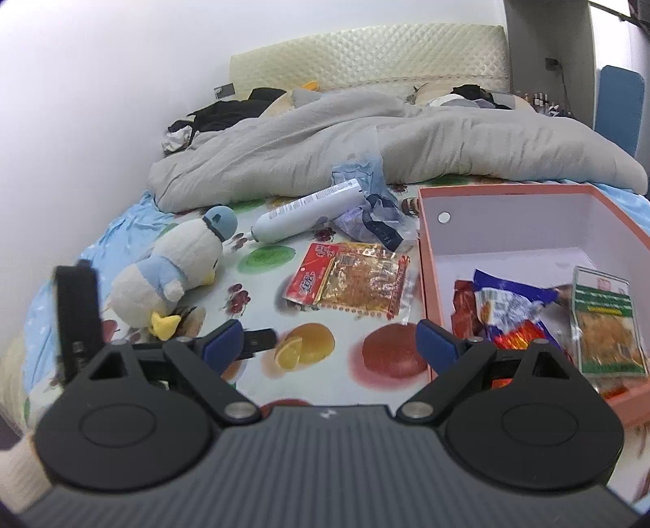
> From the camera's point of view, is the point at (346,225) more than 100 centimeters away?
No.
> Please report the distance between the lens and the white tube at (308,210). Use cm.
54.2 centimeters.
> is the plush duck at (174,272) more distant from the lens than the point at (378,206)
No.
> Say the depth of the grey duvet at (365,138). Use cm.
65.6 centimeters.
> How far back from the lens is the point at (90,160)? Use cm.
115.8 centimeters.
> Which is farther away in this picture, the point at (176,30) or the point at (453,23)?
The point at (176,30).
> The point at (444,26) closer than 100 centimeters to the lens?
No.
